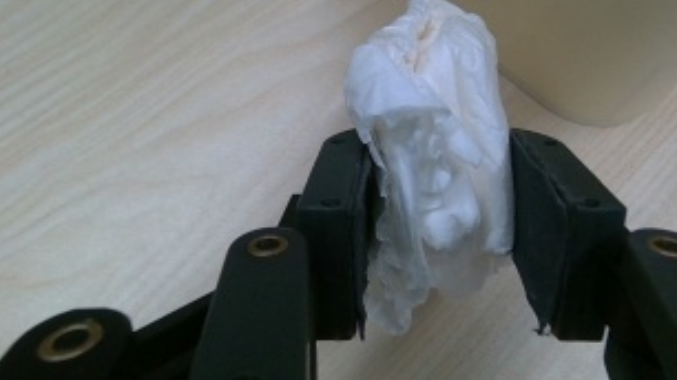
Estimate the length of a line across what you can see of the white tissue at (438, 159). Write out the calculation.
Physical size ≈ 2.6 cm
Edge pixels: (377, 165), (507, 153)
Apparent size = √((507 - 377)² + (165 - 153)²) = 131 px
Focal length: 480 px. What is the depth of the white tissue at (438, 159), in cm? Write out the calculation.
Depth = focal length × physical size / apparent size = 480 × 2.6 / 131 = 9.5 cm
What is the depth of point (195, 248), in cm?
14.0
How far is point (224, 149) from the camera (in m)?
0.153
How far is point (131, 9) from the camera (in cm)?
17.6
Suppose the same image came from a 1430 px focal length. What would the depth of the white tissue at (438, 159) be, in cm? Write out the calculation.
Depth = focal length × physical size / apparent size = 1430 × 2.6 / 131 = 28.4 cm
